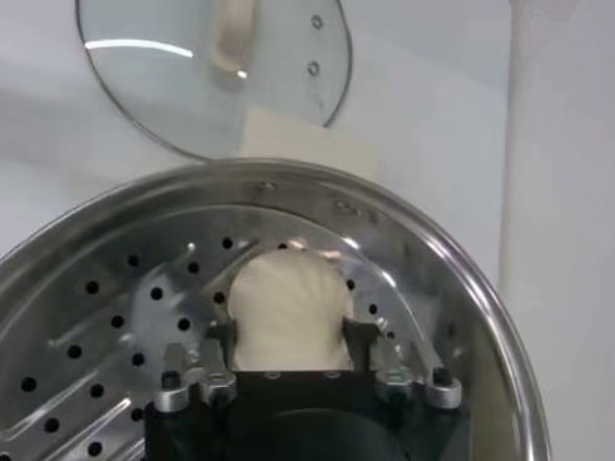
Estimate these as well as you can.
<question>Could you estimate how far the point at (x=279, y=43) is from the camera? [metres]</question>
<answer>The depth is 0.445 metres.</answer>
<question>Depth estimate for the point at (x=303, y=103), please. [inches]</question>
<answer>17.6 inches, roughly.</answer>
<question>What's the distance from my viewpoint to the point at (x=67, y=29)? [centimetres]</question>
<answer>That's 36.3 centimetres.</answer>
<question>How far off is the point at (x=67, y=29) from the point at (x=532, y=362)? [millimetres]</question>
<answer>Approximately 592 millimetres.</answer>
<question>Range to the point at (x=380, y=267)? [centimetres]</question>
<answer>About 25.6 centimetres.</answer>
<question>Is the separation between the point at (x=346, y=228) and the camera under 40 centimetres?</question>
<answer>Yes.</answer>
